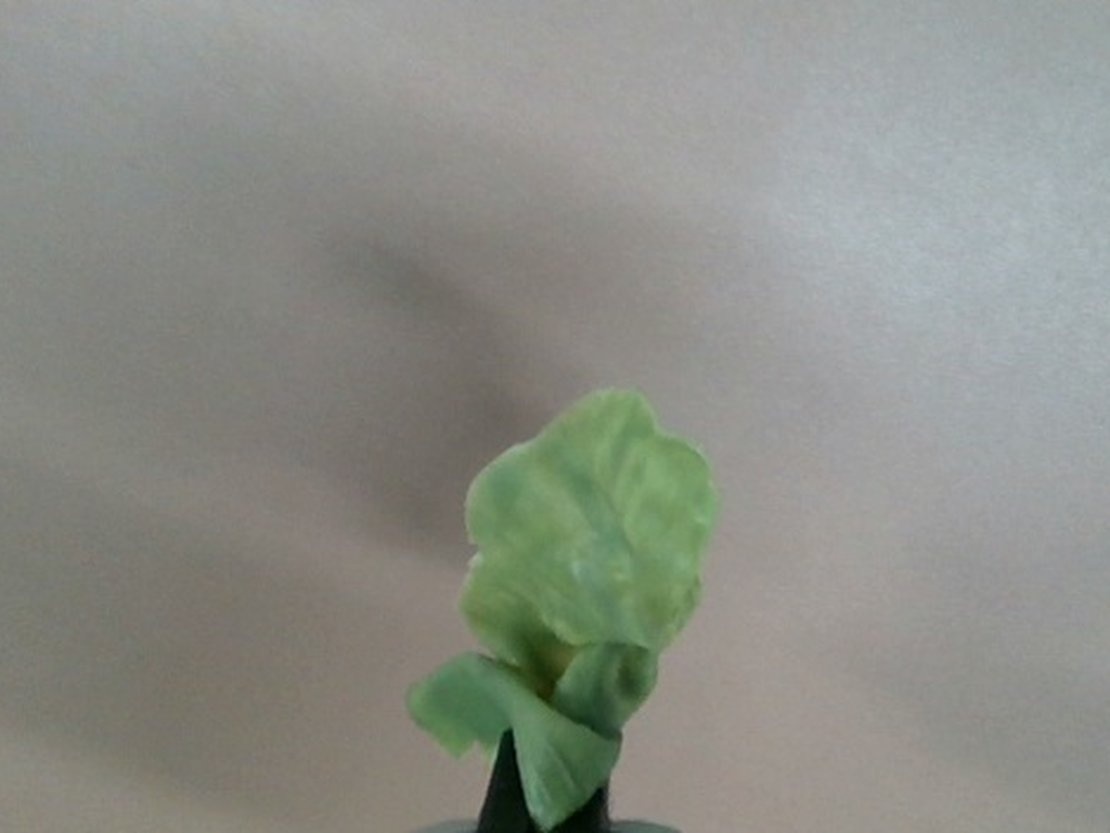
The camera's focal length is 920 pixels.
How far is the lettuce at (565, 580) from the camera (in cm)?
15.9
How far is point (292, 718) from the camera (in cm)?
36.0
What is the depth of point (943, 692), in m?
0.330
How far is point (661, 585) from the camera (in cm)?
16.0
